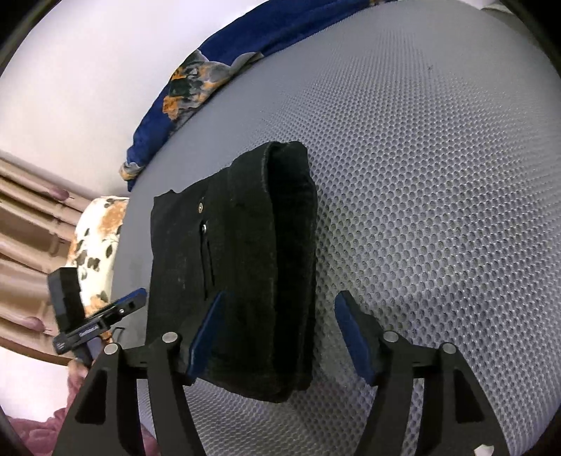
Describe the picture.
A folded dark garment lies on a grey quilted surface, with black gripper jaws in the foreground, another gripper at the left, and floral fabric near the edges.

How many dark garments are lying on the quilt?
one

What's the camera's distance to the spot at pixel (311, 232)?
Along the camera's viewing axis, the spot at pixel (311, 232) is 13.5 cm out.

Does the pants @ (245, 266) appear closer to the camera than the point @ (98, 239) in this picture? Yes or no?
Yes

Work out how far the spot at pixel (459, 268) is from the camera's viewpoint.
Seen from the camera, the spot at pixel (459, 268) lies at a depth of 8.5 cm.

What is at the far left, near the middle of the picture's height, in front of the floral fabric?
a black gripper

